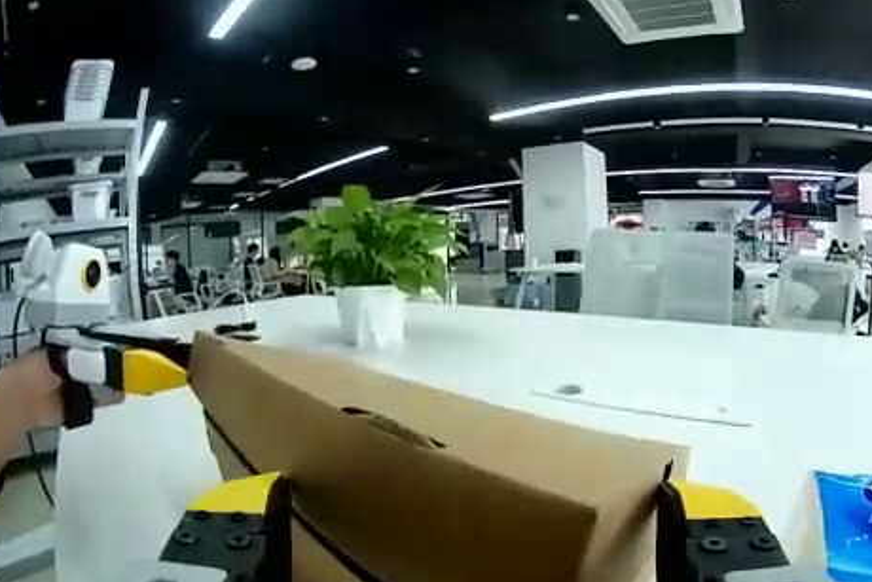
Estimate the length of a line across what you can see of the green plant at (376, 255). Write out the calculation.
True span ≈ 16.0 cm
Opposite edges: (373, 283), (382, 204)
Apparent span = √((382 - 373)² + (283 - 204)²) = 80 px
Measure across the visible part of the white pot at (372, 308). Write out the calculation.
True span ≈ 13.8 cm
Opposite edges: (340, 317), (404, 317)
Apparent span = 404 - 340 = 64 px
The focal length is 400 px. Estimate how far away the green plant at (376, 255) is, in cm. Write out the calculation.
Depth = focal length · true span / apparent span = 400 · 16.0 / 80 = 80.0 cm
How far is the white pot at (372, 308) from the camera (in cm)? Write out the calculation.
Depth = focal length · true span / apparent span = 400 · 13.8 / 64 = 86.2 cm
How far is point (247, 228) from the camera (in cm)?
561.4
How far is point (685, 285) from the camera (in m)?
0.97
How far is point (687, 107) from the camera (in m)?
3.80
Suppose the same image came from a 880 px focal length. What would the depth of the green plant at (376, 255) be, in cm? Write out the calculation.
Depth = focal length · true span / apparent span = 880 · 16.0 / 80 = 176.0 cm
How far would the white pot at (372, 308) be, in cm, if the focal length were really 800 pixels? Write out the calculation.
Depth = focal length · true span / apparent span = 800 · 13.8 / 64 = 172.5 cm
